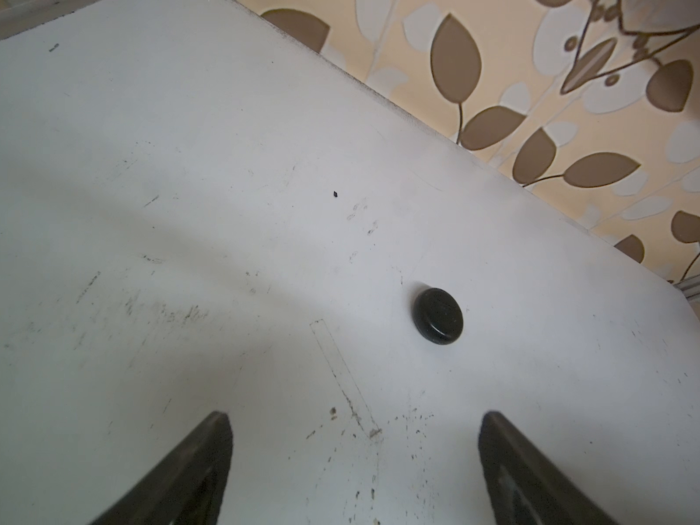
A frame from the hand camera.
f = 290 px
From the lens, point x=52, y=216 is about 18 cm away.
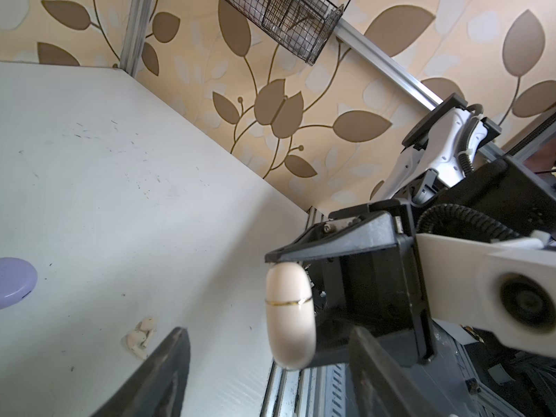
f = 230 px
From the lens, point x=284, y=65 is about 65 cm away.
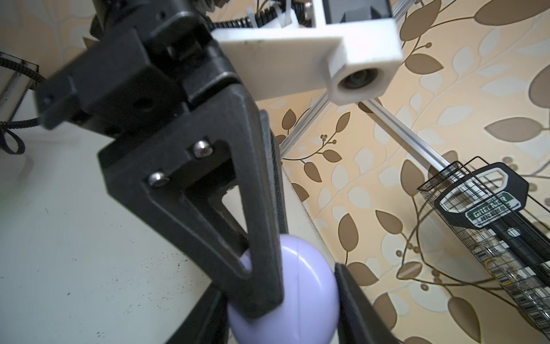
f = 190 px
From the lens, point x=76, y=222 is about 27 cm away.
